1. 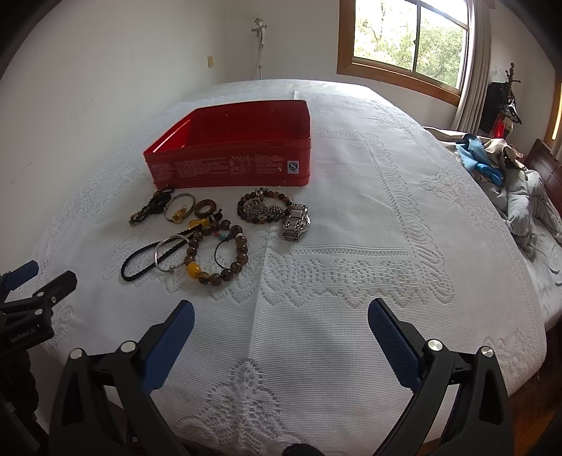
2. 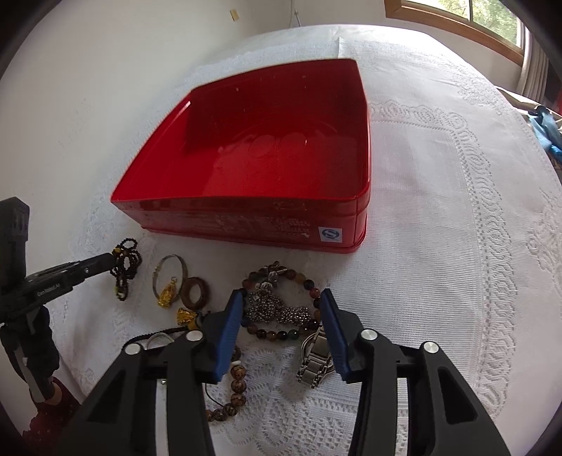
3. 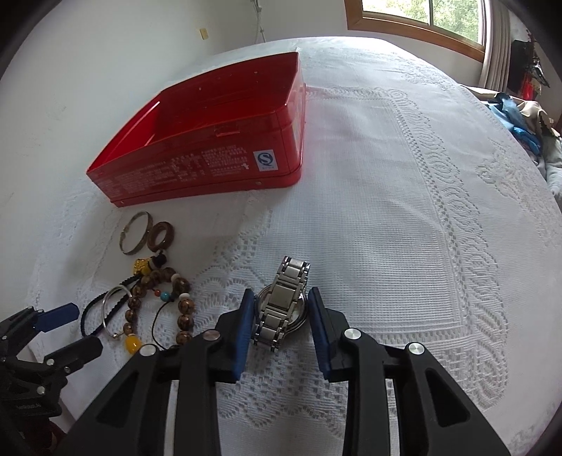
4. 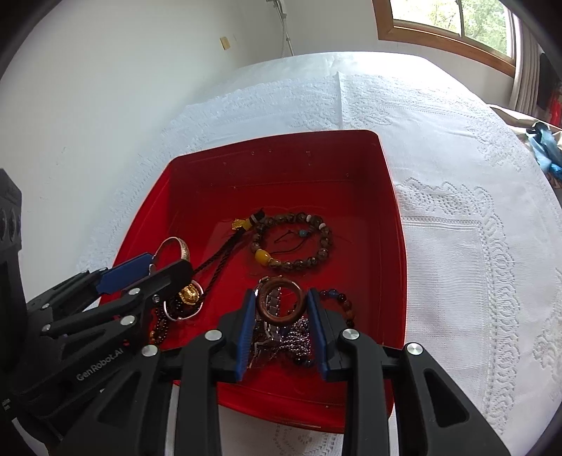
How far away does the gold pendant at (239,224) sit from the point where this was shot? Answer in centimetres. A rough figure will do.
The camera is 24 cm from the gold pendant at (239,224).
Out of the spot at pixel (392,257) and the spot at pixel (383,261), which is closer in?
That would be the spot at pixel (392,257).
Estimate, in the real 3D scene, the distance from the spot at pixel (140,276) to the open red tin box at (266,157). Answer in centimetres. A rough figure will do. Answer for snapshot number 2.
My estimate is 20 cm.
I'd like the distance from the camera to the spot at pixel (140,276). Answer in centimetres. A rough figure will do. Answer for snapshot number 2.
Looks like 21 cm.
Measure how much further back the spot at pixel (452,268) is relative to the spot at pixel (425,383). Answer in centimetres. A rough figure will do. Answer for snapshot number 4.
Estimated 10 cm.
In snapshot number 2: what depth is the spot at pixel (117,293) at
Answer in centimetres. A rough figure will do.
About 20 cm.
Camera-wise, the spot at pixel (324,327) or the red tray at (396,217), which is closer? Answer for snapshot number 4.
The spot at pixel (324,327) is in front.
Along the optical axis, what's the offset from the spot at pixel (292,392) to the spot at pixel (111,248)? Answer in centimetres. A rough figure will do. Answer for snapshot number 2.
Around 13 cm deeper.
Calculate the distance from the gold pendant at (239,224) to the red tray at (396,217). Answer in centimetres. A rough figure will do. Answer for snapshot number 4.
Roughly 17 cm.
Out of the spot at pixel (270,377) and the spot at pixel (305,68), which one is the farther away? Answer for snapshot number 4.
The spot at pixel (305,68) is deeper.
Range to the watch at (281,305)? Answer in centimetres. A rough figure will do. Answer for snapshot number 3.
11 cm.
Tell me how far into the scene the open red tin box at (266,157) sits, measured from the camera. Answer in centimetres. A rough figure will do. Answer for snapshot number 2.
Approximately 23 cm.
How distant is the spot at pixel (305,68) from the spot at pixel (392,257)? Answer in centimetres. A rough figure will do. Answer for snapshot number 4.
It comes to 72 cm.
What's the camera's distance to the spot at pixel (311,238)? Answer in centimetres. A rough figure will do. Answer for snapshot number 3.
Roughly 15 cm.
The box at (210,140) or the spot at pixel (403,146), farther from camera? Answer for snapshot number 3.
The spot at pixel (403,146) is the farther one.
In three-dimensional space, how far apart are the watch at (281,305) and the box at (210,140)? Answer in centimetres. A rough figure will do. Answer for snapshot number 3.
About 12 cm, straight-line.
